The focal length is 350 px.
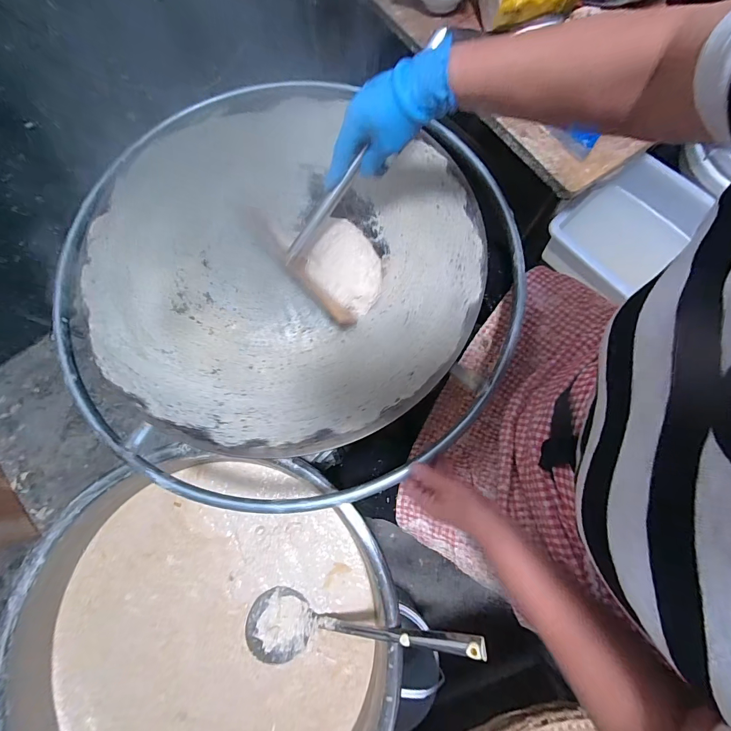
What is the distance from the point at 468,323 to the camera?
0.47m

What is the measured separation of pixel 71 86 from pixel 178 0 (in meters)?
0.28

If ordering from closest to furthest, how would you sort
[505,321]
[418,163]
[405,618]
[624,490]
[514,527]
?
[624,490], [514,527], [418,163], [505,321], [405,618]

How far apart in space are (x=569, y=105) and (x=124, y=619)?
930 mm

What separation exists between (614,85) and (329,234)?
328 millimetres

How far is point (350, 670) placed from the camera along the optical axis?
1.855ft

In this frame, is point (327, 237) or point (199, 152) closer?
point (327, 237)

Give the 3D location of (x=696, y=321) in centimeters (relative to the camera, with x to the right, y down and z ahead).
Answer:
(20.3, -2.7, 21.5)

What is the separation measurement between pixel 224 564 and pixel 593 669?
0.55m

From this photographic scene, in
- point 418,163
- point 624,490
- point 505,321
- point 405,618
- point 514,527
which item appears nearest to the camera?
point 624,490

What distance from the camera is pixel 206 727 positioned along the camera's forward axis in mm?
547

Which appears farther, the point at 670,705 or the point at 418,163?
the point at 418,163

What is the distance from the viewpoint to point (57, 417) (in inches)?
39.50

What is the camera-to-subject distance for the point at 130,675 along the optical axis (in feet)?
1.84

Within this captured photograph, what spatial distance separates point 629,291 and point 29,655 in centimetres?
115.1

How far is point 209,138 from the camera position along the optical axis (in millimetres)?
541

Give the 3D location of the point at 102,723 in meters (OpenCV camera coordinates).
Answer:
(-0.412, 0.560, 0.549)

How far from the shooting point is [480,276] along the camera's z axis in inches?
19.33

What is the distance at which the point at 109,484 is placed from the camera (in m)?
0.58

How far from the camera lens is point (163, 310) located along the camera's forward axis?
0.49 metres

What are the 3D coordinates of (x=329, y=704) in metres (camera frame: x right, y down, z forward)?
(-0.057, 0.536, 0.554)

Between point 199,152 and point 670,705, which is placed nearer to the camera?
point 670,705

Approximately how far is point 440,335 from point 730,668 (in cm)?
36.2
